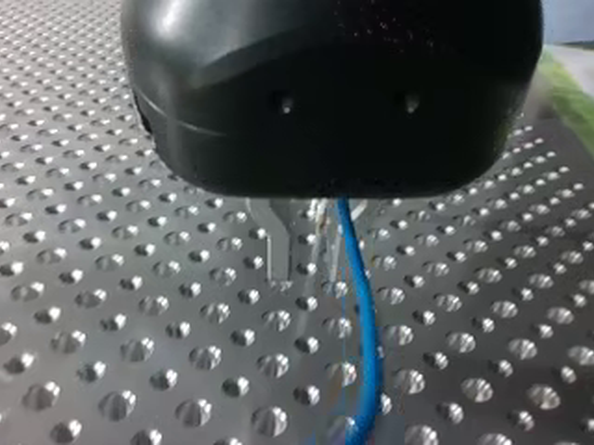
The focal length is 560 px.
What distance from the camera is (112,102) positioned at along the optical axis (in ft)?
1.057

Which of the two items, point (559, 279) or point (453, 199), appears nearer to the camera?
point (559, 279)

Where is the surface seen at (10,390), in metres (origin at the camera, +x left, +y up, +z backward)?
(0.075, -0.044, -0.143)

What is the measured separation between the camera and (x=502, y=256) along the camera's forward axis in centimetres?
23.3

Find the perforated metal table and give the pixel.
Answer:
(56, 230)

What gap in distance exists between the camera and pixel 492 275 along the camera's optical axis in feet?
0.729

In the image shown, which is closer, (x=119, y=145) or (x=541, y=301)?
(x=541, y=301)

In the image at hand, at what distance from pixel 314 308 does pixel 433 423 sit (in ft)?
0.175

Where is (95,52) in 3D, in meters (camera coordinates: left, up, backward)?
(0.143, 0.121, -0.401)

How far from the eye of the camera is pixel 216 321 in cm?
17.7

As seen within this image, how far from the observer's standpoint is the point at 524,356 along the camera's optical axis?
183mm

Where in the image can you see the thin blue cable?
[362,325]

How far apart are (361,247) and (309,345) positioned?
6.2 cm

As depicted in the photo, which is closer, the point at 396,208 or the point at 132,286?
the point at 132,286

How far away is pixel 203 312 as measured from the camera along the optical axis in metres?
0.180

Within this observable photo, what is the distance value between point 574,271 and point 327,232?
0.098m

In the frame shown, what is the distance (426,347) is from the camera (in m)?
0.180

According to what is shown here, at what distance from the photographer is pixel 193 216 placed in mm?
232

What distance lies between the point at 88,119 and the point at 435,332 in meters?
0.212
